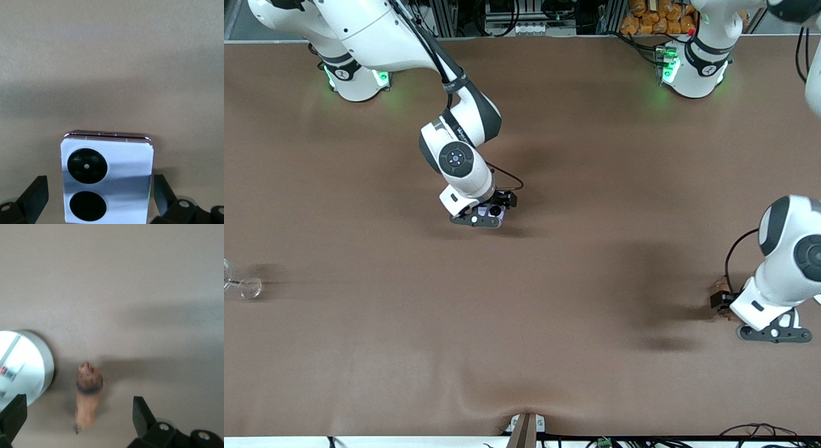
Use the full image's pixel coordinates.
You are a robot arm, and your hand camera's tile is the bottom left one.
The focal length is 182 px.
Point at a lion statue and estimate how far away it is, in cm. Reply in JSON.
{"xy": [88, 399], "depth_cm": 21.5}
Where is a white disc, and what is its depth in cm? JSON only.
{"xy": [11, 364], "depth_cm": 26.9}
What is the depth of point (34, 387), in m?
0.26
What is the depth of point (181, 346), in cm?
25.4
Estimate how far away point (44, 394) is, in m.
0.29
